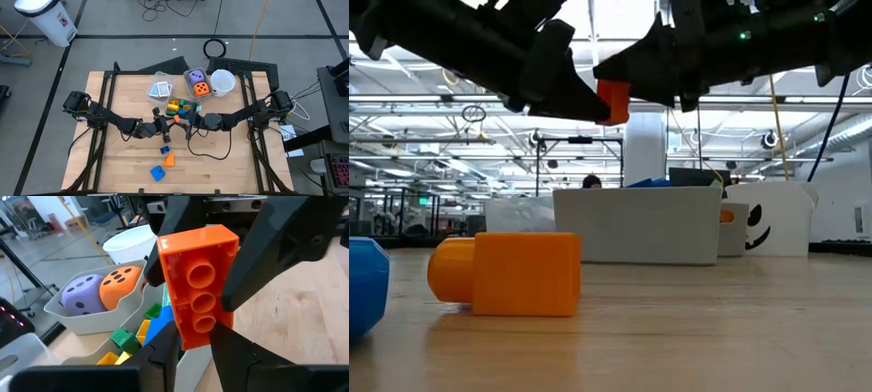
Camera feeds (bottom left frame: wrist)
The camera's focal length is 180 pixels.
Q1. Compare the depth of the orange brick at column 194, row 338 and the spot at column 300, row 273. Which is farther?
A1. spot at column 300, row 273

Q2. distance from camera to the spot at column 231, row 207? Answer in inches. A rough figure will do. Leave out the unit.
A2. 5

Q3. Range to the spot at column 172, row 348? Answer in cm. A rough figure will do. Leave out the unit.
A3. 8

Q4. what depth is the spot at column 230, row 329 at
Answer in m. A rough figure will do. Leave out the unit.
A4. 0.09

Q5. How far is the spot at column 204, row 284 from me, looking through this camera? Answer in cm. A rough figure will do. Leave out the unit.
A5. 8

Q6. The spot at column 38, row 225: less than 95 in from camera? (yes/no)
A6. no

